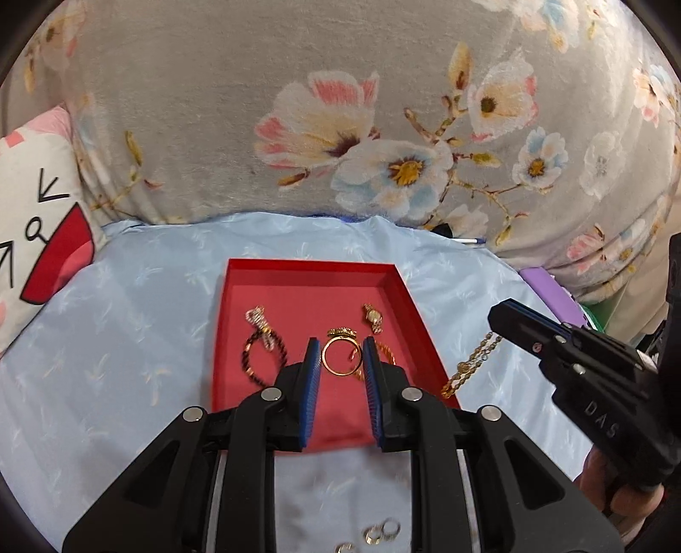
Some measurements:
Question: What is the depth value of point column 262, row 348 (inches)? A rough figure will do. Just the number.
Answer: 12

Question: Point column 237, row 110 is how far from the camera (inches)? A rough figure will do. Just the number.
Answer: 12

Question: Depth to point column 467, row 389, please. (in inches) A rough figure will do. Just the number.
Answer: 12

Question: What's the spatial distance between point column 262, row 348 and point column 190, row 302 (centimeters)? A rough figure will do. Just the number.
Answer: 12

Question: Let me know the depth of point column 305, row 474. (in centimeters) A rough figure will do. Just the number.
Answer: 19

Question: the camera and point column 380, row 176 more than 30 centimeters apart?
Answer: Yes.

